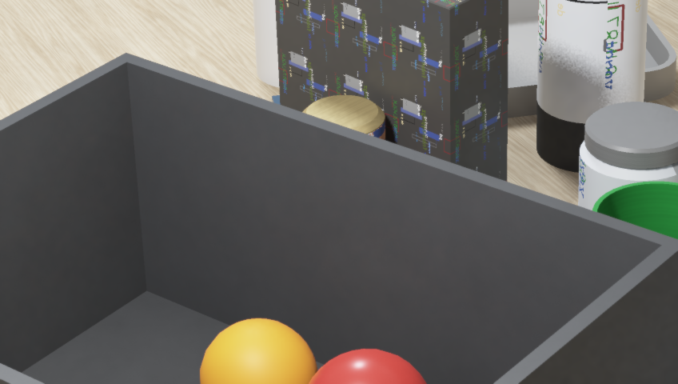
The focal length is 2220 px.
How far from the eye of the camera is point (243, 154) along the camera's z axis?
134.0 centimetres

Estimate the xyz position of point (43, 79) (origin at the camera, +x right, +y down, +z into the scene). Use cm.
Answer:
(-23.1, -8.8, 173.4)

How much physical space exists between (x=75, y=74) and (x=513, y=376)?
75.9 cm

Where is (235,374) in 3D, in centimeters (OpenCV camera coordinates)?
(-5.9, 10.4, 127.0)

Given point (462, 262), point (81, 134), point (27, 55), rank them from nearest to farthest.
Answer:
point (462, 262) < point (81, 134) < point (27, 55)

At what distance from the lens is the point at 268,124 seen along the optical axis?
1315 millimetres

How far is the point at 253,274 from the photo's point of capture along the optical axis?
138.1cm

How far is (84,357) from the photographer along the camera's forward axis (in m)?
1.389

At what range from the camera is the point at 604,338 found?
111.8cm

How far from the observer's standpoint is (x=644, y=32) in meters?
1.547

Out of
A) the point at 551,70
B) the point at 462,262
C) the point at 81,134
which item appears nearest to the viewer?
the point at 462,262

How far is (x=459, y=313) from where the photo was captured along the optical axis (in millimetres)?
1280

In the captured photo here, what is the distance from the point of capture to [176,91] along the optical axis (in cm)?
135.4

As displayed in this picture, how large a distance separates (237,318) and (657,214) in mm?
272

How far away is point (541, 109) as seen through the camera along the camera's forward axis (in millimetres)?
1581

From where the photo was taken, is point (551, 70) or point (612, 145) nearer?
point (612, 145)

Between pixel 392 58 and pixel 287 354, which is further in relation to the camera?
pixel 392 58

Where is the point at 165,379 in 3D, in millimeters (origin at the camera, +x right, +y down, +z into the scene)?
(-106, 115, 1365)

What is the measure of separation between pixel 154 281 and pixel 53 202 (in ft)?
0.384

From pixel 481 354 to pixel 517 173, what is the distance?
1.053 ft

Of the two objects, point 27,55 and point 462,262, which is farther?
point 27,55

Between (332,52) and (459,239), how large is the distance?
21.2 centimetres

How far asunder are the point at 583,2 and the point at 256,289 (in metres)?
0.317
